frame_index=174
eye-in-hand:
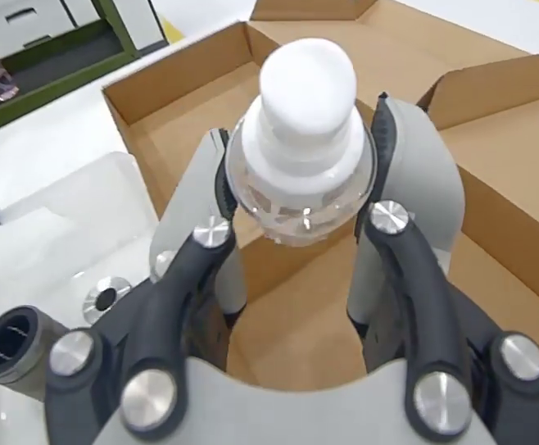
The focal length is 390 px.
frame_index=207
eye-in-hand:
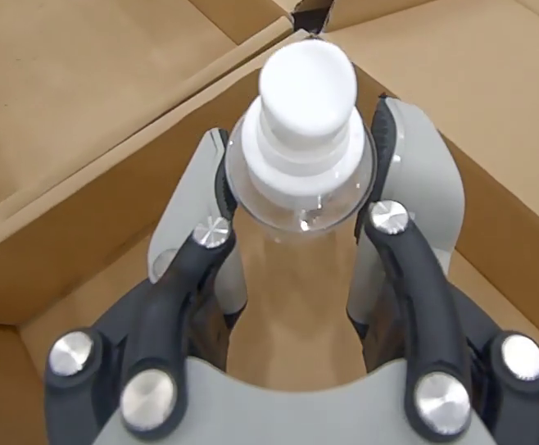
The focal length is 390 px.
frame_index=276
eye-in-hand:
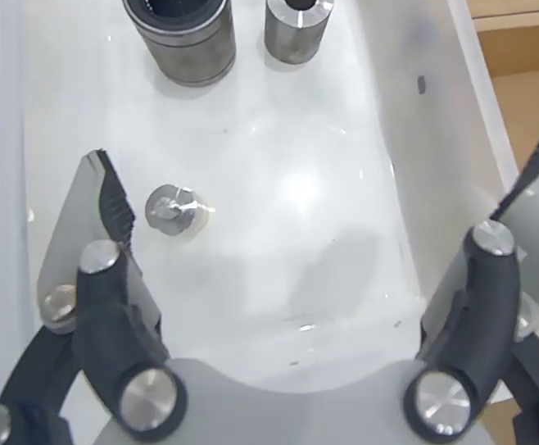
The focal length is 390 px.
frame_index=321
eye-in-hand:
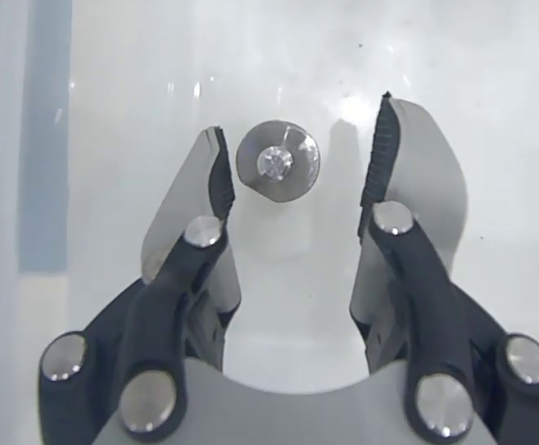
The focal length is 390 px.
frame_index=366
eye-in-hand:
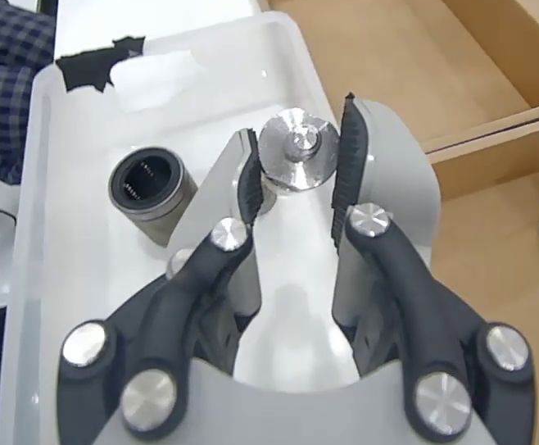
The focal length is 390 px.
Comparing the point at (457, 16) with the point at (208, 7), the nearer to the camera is the point at (457, 16).
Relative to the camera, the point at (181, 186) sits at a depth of 27.0 centimetres.
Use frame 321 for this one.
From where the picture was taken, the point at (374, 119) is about 15.6 centimetres away.
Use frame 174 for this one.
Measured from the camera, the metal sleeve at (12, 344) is 33.6 centimetres away.
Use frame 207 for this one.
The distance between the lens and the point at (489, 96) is 18.9 centimetres.
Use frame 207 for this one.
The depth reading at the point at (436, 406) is 6.0 centimetres.
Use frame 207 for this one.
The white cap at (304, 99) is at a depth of 7.4 centimetres.
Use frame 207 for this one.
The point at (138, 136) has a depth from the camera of 18.4 centimetres.
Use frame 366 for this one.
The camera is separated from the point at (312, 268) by 31.1 centimetres.
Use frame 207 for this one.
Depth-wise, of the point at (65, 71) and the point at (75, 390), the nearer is the point at (75, 390).
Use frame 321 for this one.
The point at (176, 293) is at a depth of 8.2 centimetres.
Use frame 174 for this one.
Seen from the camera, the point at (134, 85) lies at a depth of 51.1 centimetres.
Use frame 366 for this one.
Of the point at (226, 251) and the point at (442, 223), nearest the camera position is the point at (226, 251).
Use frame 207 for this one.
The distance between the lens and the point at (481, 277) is 21.5 centimetres.
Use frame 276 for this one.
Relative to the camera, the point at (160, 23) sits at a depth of 18.0 centimetres.
